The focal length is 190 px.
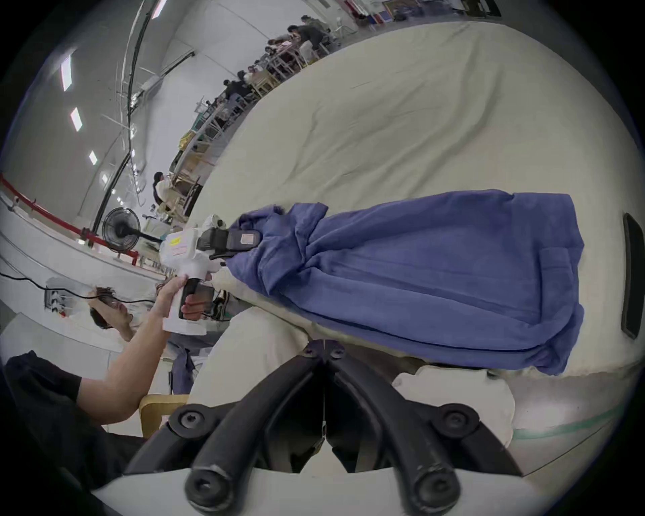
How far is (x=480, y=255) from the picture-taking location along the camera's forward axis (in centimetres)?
15.0

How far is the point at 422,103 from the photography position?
243 millimetres

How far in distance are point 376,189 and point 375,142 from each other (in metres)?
0.105

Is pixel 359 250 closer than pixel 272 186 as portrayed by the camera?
Yes

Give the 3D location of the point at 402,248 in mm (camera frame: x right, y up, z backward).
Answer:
(91, 12, -205)

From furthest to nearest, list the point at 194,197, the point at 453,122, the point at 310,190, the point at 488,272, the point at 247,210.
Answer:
the point at 194,197 → the point at 247,210 → the point at 310,190 → the point at 453,122 → the point at 488,272

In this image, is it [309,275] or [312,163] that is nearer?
[309,275]

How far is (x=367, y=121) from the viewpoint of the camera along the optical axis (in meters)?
0.308

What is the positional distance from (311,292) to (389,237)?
0.120m

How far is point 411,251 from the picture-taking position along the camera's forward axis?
198 millimetres

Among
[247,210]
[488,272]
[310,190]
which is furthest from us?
[247,210]

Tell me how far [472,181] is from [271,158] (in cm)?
51.3

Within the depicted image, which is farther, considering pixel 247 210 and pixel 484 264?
pixel 247 210

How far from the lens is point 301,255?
0.260m

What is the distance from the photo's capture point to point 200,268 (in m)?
0.288

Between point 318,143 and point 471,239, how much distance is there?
35.9 cm

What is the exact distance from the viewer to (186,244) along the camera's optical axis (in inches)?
10.59

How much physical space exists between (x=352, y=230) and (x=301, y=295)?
107mm

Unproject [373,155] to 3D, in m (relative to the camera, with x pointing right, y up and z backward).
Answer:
(0.082, 0.168, -0.274)

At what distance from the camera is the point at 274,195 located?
1.348 ft

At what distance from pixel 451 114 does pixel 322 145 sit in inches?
10.38

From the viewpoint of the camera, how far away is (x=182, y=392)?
0.428 metres

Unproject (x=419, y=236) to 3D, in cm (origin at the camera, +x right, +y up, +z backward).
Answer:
(10.9, 2.5, -19.7)
